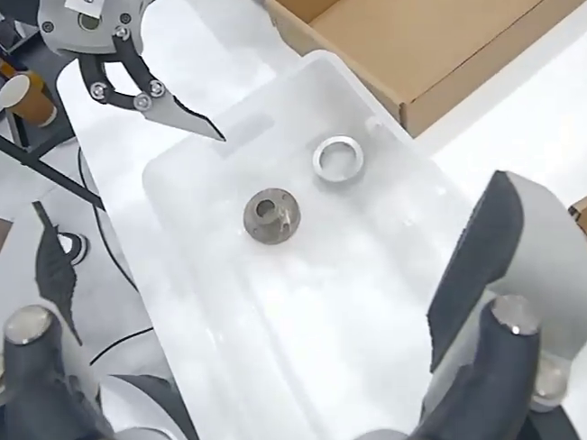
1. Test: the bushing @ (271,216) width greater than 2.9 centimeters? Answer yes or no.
yes
